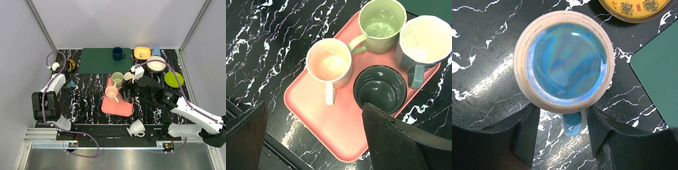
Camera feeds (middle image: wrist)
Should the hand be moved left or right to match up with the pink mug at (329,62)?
right
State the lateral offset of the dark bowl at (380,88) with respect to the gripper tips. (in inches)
5.3 in right
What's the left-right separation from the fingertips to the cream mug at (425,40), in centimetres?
18.0 cm right
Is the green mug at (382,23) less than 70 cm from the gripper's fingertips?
yes
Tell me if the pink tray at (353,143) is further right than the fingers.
yes
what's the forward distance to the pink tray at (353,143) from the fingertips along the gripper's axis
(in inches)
3.0 in
